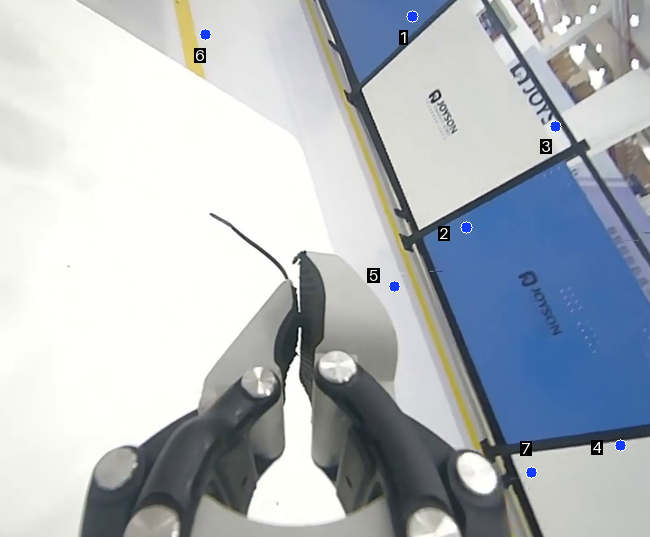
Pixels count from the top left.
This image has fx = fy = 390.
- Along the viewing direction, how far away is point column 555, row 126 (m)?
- About 2.12 m.
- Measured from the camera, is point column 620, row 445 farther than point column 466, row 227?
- No
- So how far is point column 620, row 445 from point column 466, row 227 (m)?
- Best guess: 1.32 m.
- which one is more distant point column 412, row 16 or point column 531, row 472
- point column 412, row 16
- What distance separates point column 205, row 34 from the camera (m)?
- Point column 205, row 34 sits about 1.81 m away.
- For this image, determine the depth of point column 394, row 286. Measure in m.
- Roughly 2.14 m from the viewpoint.
